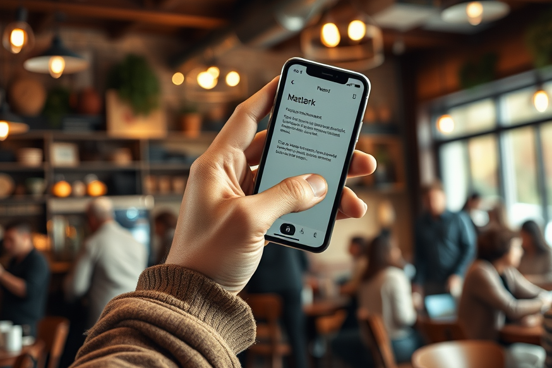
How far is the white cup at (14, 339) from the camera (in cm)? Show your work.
Edges: (14, 325), (13, 351)
Actual size: about 15.8 cm
Size in the image = sqrt((14 - 13)^2 + (351 - 325)^2) = 26 px
Focal length: about 600 px
Distance from the camera = focal length * actual size / size in the image = 600 * 15.8 / 26 = 364.6 cm
